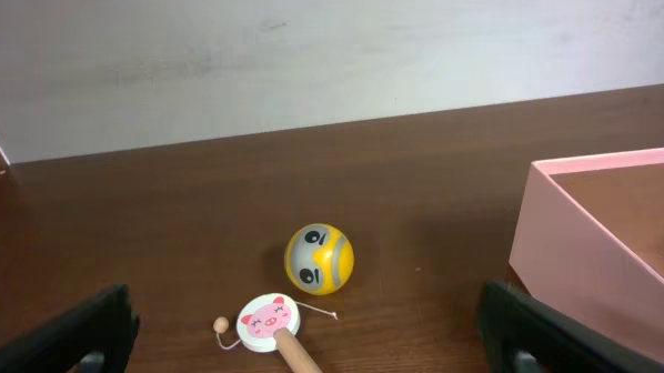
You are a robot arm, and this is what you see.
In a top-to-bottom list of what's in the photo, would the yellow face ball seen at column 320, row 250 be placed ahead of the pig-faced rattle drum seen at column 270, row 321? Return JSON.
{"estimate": "yes"}
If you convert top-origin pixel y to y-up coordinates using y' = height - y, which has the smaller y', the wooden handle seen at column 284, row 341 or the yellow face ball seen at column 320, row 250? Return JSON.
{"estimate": "the wooden handle"}
